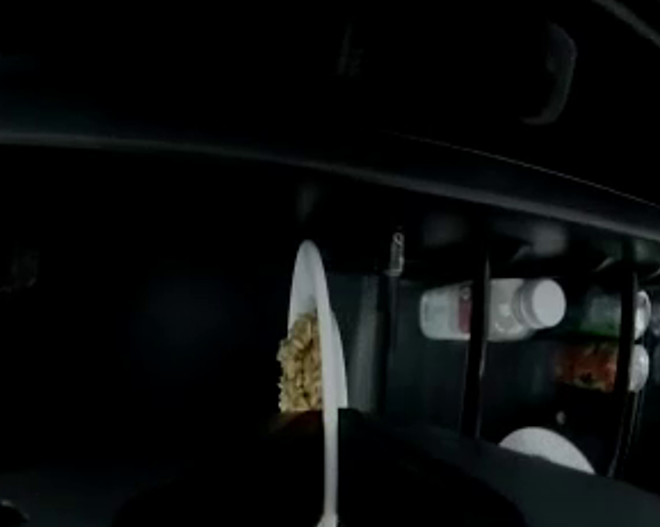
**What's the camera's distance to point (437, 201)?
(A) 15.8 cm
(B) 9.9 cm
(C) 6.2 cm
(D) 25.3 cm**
(B) 9.9 cm

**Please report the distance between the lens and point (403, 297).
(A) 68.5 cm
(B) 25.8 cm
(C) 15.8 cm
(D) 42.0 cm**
(D) 42.0 cm

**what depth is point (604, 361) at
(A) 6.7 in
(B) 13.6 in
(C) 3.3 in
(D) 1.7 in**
(B) 13.6 in

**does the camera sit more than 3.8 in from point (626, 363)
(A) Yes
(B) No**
(A) Yes

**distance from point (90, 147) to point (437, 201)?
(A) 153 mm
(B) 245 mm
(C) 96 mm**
(C) 96 mm

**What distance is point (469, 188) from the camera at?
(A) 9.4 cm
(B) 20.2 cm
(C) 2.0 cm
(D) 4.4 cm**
(A) 9.4 cm

